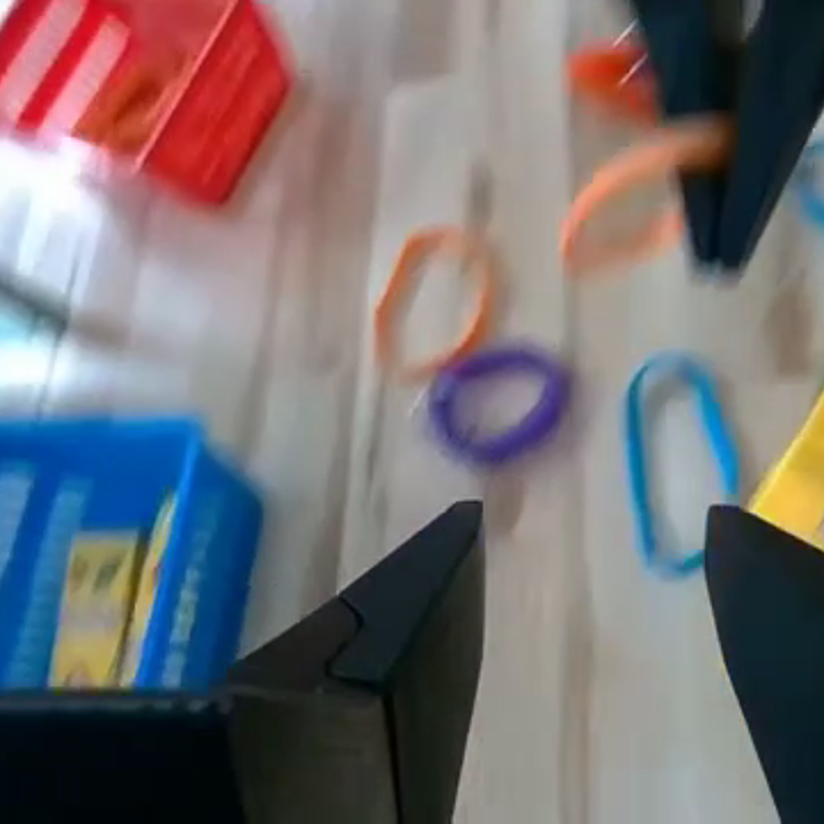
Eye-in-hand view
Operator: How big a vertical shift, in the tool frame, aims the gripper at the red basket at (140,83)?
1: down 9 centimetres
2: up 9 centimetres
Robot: 2
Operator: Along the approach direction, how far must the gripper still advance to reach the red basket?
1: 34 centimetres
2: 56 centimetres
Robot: 1
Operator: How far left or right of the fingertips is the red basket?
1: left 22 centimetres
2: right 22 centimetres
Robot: 1
